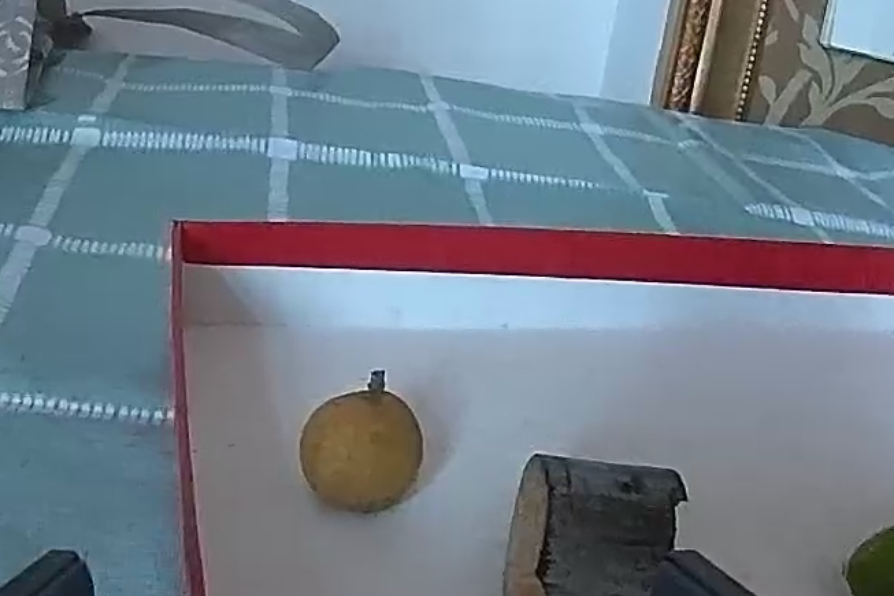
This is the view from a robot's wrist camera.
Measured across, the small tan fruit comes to 30 mm.
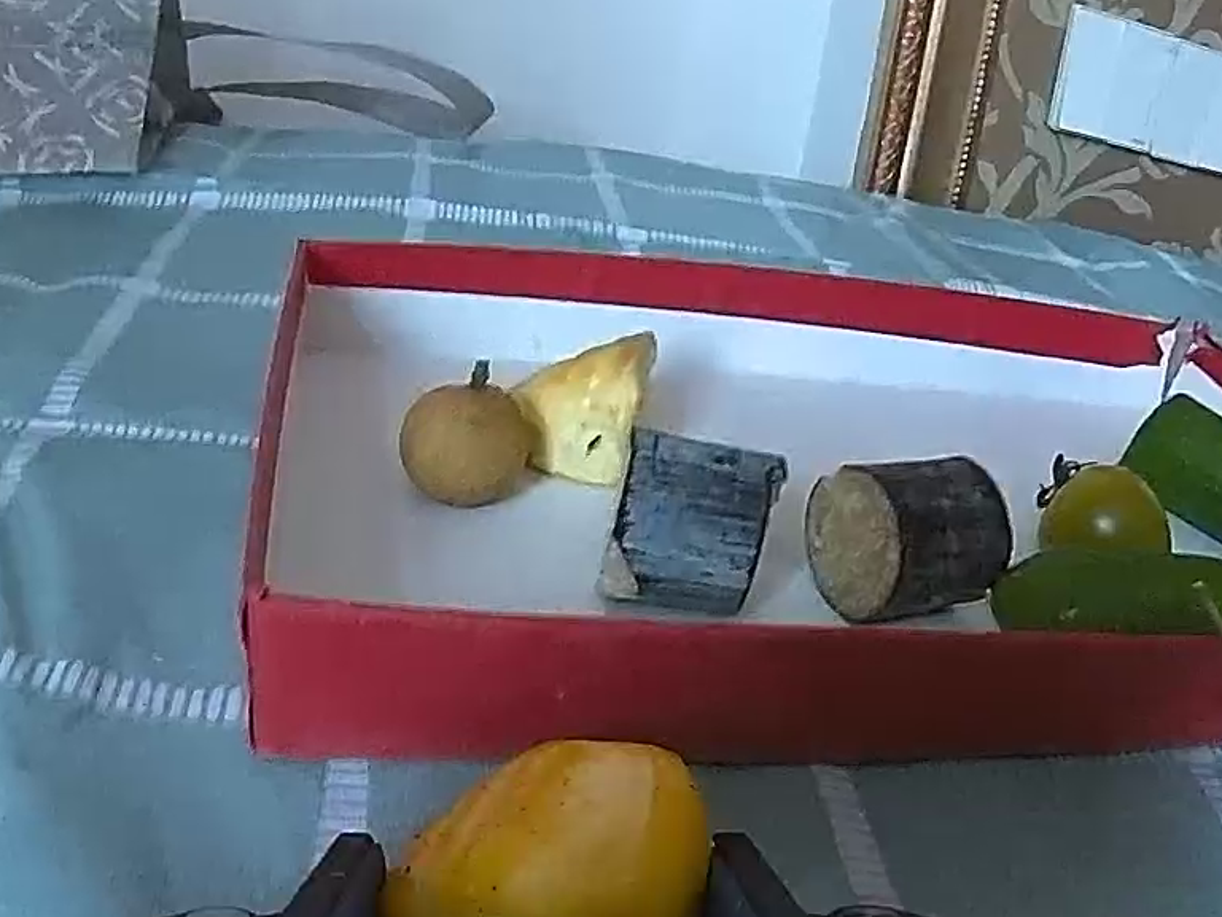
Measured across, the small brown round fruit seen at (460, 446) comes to 30 mm.
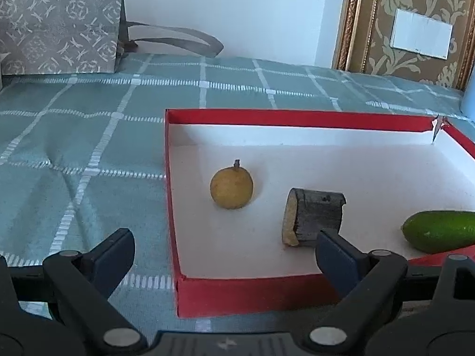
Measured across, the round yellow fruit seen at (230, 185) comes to 30 mm.
